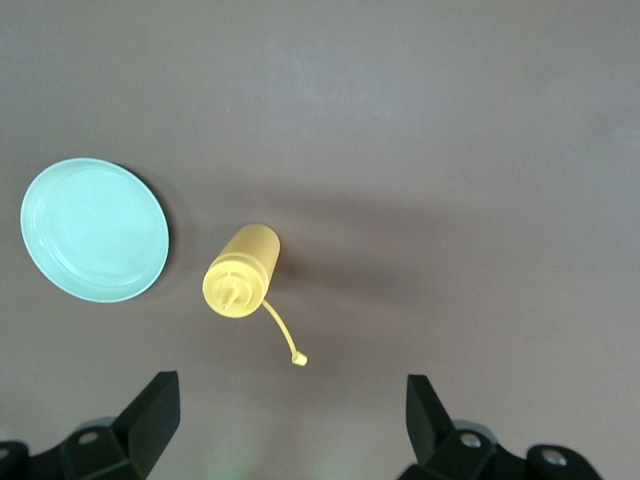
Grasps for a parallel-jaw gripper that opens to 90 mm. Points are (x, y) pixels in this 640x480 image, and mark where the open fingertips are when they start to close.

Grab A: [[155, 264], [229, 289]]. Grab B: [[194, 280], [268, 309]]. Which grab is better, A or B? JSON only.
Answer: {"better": "B", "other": "finger_hits_object"}

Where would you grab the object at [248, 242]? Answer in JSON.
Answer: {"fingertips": [[198, 266], [269, 308]]}

